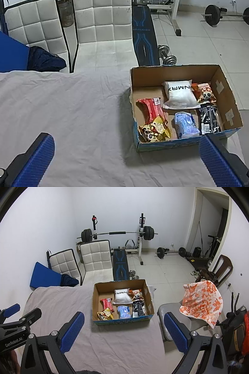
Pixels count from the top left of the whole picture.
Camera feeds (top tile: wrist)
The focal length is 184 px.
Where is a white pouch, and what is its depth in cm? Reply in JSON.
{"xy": [179, 94], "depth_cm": 59.4}
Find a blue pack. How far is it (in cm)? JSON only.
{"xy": [186, 126], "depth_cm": 54.1}
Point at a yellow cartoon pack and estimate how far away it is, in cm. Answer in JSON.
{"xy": [154, 131], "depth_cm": 53.3}
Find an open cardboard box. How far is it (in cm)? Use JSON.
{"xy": [229, 95], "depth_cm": 55.2}
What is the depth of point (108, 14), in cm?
117.0
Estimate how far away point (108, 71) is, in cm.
72.3
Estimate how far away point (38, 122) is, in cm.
57.7
